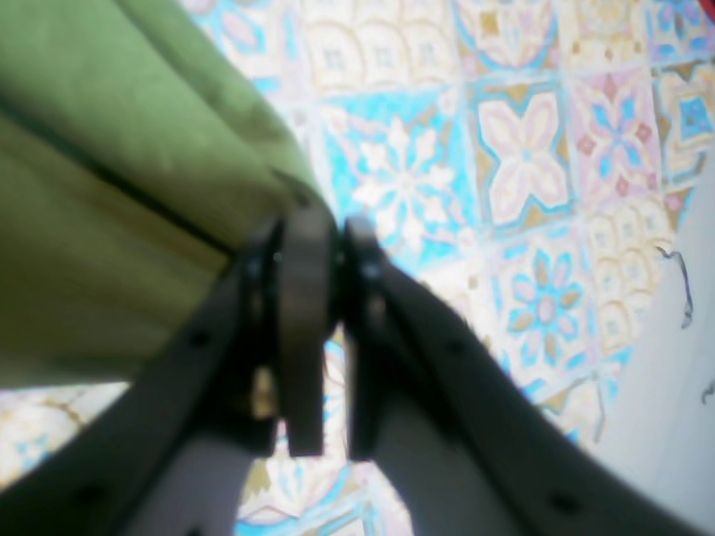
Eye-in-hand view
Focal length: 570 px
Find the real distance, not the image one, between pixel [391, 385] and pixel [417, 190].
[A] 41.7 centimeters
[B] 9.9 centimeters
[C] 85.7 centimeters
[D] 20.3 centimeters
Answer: D
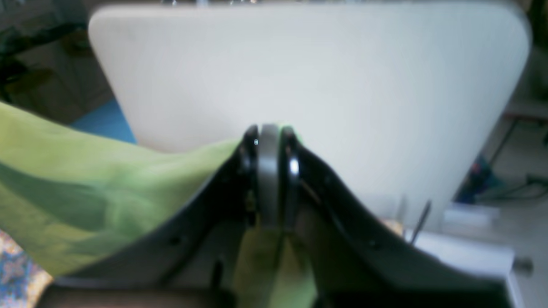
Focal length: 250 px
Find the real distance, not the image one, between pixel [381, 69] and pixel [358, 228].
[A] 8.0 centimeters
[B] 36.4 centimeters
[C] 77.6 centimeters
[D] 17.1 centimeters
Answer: B
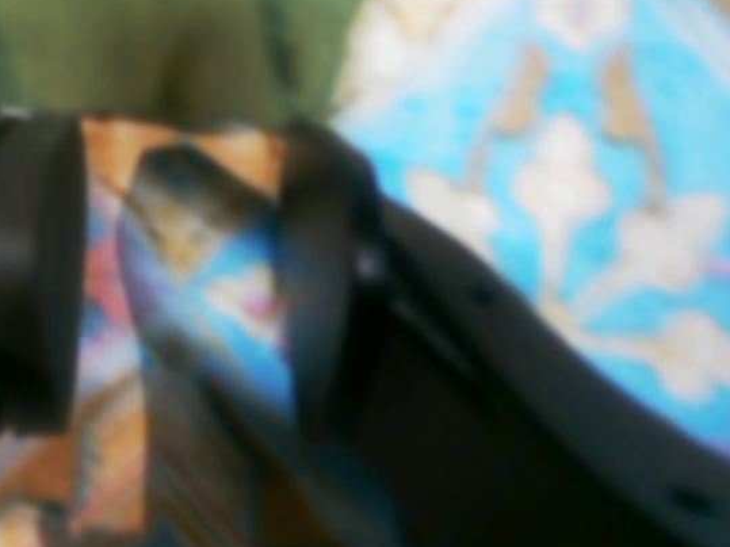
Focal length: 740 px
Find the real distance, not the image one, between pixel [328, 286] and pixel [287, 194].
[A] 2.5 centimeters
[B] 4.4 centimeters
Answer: A
